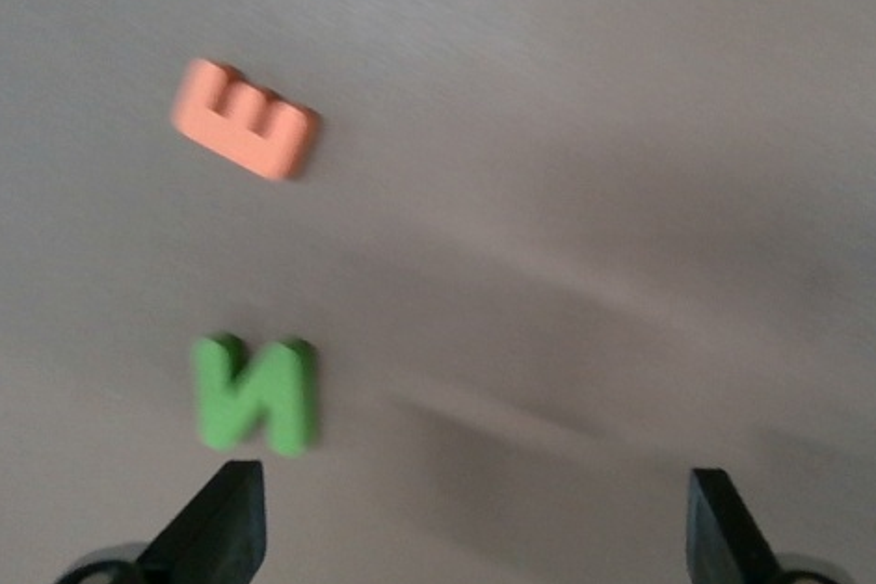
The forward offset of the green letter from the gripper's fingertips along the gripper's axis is 3.0 centimetres.
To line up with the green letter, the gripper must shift left.
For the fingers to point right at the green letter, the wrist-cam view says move up.
